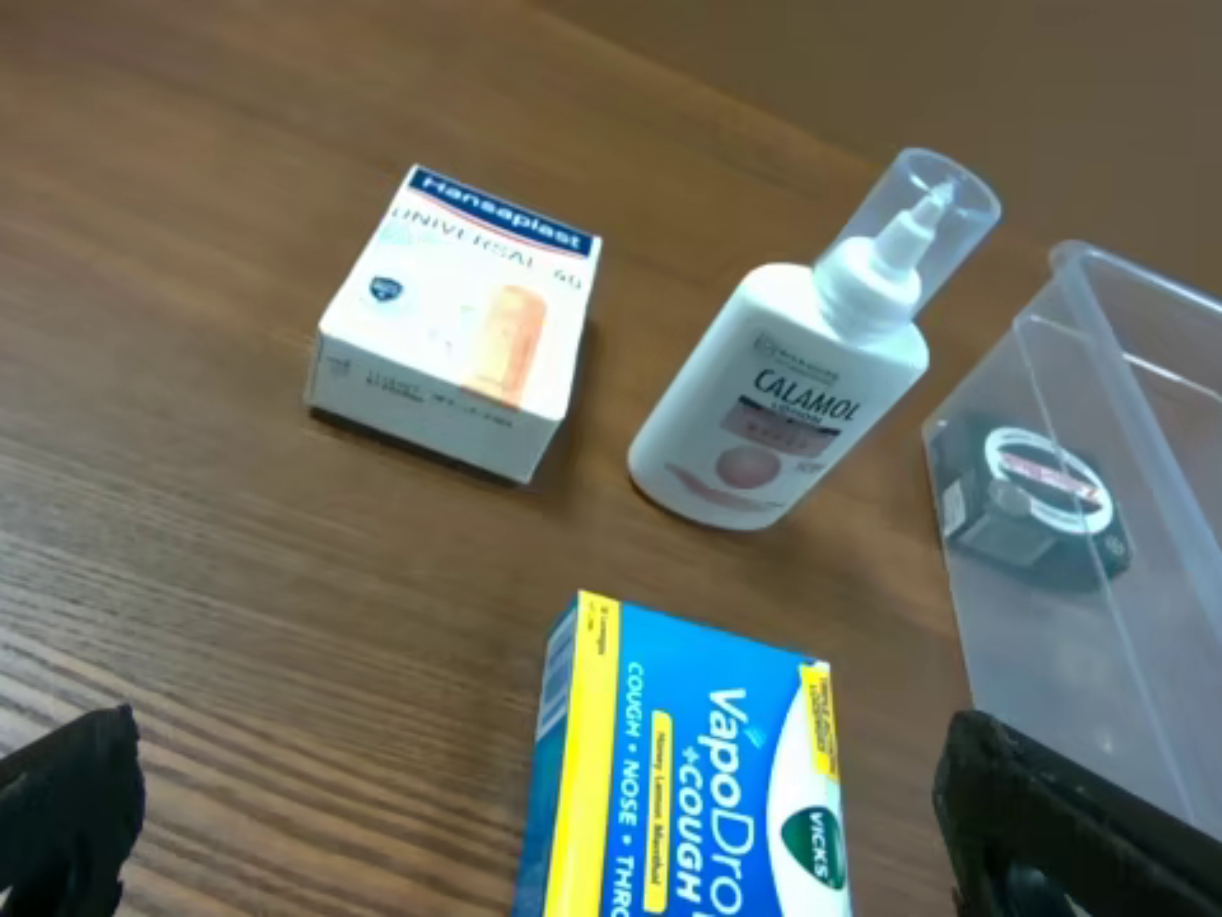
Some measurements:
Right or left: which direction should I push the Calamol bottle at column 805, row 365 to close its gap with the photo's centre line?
Left.
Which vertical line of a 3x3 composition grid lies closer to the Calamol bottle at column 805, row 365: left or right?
Right.
